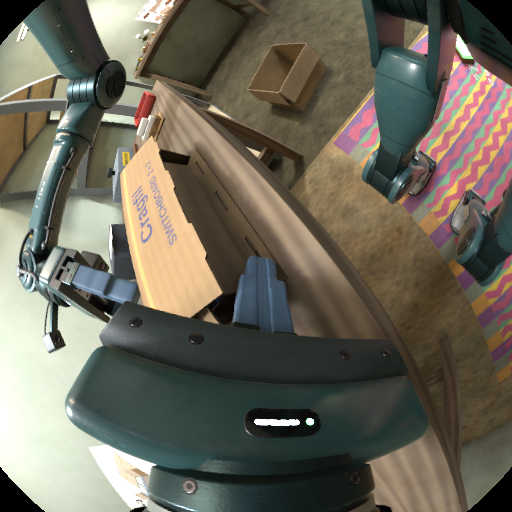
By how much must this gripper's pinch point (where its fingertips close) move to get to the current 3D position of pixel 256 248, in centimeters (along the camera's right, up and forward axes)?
(-0.2, 1.6, 1.0)

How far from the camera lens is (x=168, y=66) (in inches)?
51.28

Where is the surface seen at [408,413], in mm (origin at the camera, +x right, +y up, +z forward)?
(48, -49, 35)

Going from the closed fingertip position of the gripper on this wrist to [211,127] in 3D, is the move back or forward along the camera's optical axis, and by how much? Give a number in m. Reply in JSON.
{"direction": "forward", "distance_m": 0.047}

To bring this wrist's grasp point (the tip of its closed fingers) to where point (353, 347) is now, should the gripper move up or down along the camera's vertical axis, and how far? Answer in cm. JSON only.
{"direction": "down", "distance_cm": 2.4}

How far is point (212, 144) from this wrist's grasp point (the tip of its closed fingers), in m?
0.153

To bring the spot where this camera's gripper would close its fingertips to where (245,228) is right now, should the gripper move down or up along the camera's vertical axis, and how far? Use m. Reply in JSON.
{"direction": "up", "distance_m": 0.033}

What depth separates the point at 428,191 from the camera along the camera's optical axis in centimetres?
58.2

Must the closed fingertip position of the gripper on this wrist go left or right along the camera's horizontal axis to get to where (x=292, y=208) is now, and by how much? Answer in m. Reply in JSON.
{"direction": "right", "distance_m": 0.024}

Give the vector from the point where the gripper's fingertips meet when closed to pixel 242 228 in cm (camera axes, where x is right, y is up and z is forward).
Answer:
(-1.4, 3.4, 2.0)

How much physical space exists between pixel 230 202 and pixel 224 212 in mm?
13

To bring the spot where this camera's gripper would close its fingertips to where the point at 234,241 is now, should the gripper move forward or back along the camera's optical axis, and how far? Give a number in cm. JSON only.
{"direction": "forward", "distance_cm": 2.5}

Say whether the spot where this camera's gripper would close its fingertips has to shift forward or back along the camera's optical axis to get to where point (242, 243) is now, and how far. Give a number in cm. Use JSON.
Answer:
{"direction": "forward", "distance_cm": 2.2}

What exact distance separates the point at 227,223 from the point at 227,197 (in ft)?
0.082

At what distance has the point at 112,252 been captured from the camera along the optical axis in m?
0.394

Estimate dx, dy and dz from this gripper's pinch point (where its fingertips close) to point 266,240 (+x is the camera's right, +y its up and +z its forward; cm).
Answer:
(0.6, 2.2, 0.5)

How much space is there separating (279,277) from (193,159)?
18.6 centimetres

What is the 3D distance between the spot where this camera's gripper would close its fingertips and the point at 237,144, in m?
0.138

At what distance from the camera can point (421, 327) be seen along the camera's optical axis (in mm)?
636

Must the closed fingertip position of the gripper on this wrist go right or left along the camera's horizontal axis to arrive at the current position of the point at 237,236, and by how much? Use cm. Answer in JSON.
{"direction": "left", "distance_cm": 1.9}
